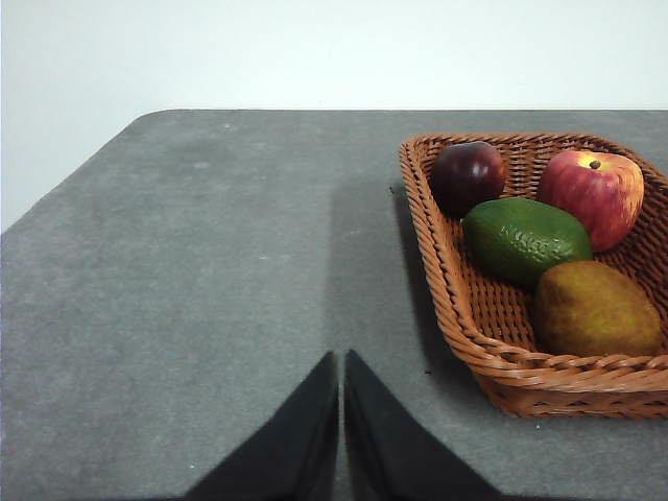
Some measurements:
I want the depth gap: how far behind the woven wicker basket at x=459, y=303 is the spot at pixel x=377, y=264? approx. 13.7 cm
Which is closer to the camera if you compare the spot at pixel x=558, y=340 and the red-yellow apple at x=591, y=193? the spot at pixel x=558, y=340
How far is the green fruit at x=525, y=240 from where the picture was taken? approx. 30.0 cm
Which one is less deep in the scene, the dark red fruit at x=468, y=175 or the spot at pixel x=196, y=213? the dark red fruit at x=468, y=175
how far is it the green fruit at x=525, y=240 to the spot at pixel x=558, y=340 approx. 7.3 cm
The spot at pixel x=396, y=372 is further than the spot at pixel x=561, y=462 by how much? approx. 4.7 cm
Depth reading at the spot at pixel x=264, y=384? approx. 26.7 cm
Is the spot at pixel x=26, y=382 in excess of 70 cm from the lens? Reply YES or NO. NO
